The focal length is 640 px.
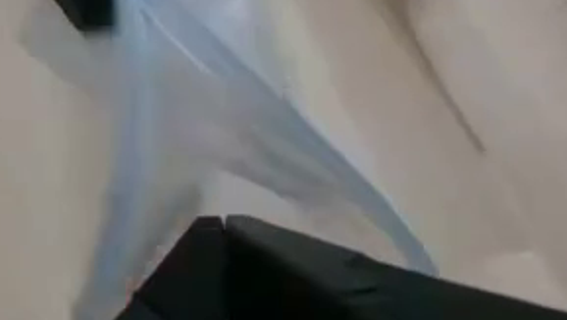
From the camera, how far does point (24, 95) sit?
0.919 ft

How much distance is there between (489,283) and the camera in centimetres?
25.3

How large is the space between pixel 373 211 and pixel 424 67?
8.5 centimetres

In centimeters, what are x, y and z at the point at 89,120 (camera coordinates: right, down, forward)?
(-8.7, -1.7, 27.6)

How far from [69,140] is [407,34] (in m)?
0.171

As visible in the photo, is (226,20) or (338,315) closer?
(338,315)

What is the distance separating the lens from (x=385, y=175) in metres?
0.275

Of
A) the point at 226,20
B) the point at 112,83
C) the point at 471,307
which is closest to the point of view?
the point at 471,307

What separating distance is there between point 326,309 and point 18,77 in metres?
0.263

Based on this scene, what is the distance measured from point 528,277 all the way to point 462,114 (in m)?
0.077

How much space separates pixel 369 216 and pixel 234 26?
4.68 inches

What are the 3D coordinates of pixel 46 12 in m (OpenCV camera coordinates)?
(-0.123, -0.077, 0.313)

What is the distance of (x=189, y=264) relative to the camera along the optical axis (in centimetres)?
8.2

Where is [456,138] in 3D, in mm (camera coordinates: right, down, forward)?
(71, -10, 290)

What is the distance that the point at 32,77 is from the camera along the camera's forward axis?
28.7cm

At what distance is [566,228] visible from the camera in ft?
0.885

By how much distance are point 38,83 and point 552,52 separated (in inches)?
9.57

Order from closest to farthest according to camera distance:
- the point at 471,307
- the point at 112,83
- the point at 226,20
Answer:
the point at 471,307 → the point at 112,83 → the point at 226,20

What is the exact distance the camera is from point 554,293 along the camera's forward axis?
25.3cm

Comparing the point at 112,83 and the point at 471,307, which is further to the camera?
the point at 112,83

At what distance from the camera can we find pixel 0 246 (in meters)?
0.236

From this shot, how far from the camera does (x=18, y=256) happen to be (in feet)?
0.771
